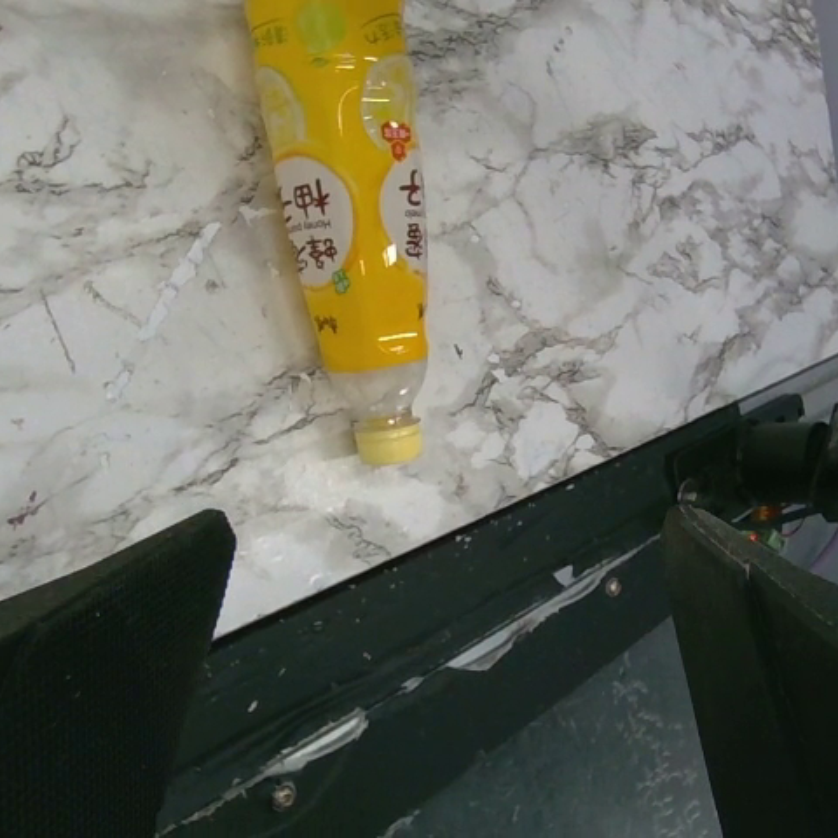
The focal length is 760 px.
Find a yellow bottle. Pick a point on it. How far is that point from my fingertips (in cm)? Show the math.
Where the fingertips would meet: at (444, 523), depth ≈ 14.9 cm
Yellow bottle: at (334, 77), depth ≈ 29.6 cm
Ahead = object depth - fingertip depth = 29.6 - 14.9 = 14.7 cm
Right of the fingertips ≈ -5.1 cm
Down from the fingertips ≈ -15.7 cm
Straight-line distance = √(ahead² + right² + down²) = √(14.7² + (-5.1)² + (-15.7)²) = 22.1 cm
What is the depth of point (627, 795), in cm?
50.1
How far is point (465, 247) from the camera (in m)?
0.420
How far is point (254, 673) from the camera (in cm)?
33.6
